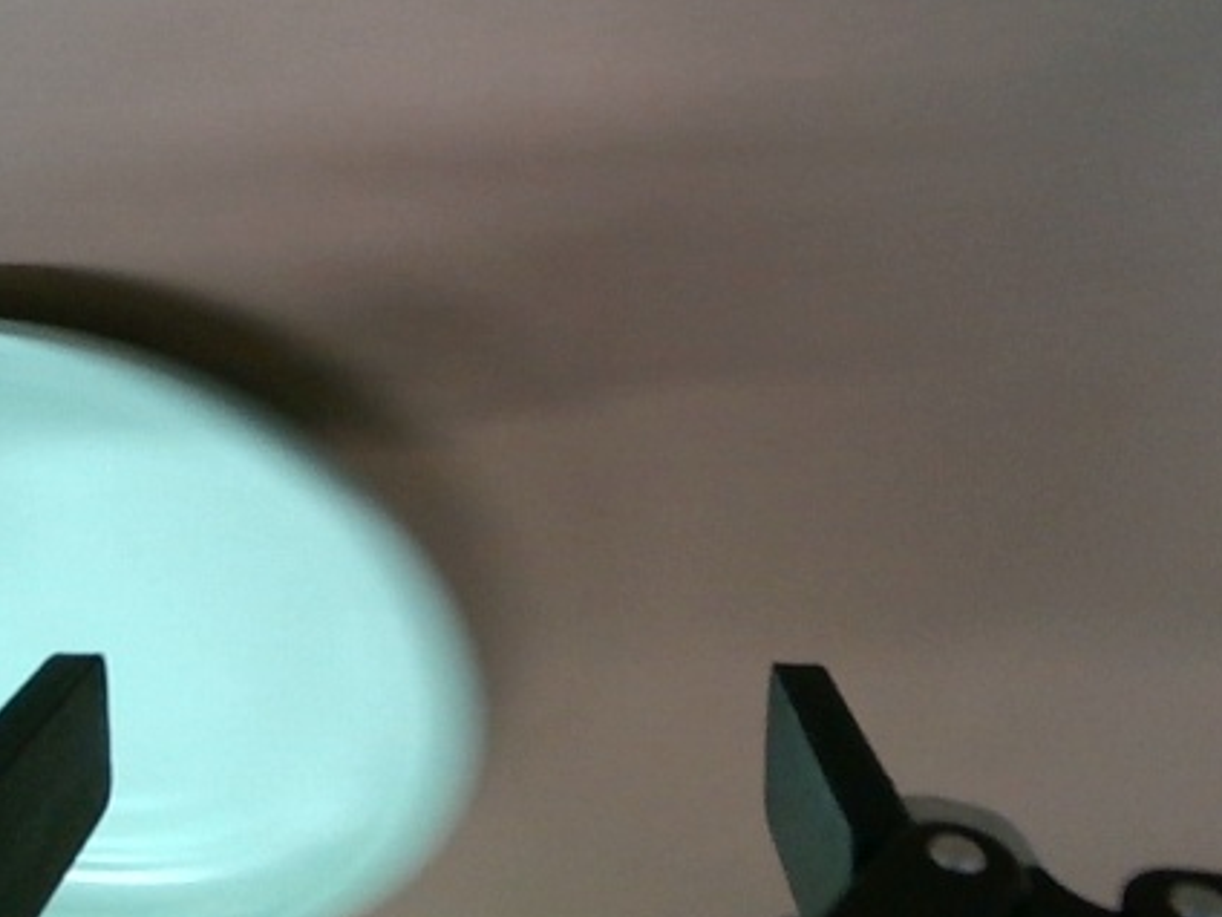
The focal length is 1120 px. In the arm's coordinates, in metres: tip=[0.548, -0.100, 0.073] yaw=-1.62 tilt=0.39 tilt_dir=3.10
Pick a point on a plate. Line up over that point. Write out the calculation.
Plate: pixel (200, 595)
Spot straight below the gripper: (458, 425)
Gap right in the picture ≈ -0.060 m
Gap up in the picture ≈ -0.043 m
Picture right, in the arm's axes = (cos(yaw), sin(yaw)) = (cos(-1.62), sin(-1.62)) = (-0.049, -0.999)
Picture up, in the arm's axes = (-sin(yaw), cos(yaw)) = (0.999, -0.049)
Move = gap right * picture right + gap up * picture up = -0.060 * (-0.049, -0.999) + (-0.043) * (0.999, -0.049) = (-0.040, 0.062) m
Target = tip + move = (0.548, -0.100) + (-0.040, 0.062) = (0.508, -0.038) m
Distance to move = sqrt((-0.040)^2 + 0.062^2) = 0.074 m
Lined up to begin with (within 0.02 m)? 0.074 >= 0.02, so no
